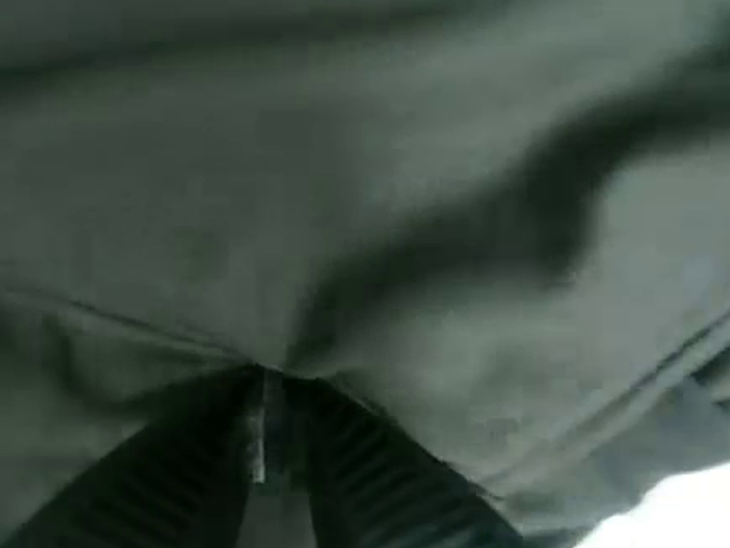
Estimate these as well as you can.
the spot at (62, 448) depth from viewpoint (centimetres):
12
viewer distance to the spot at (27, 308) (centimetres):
11
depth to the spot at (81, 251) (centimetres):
11
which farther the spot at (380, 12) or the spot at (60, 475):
spot at (60, 475)
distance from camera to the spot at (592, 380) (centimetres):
12
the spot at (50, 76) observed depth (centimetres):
10
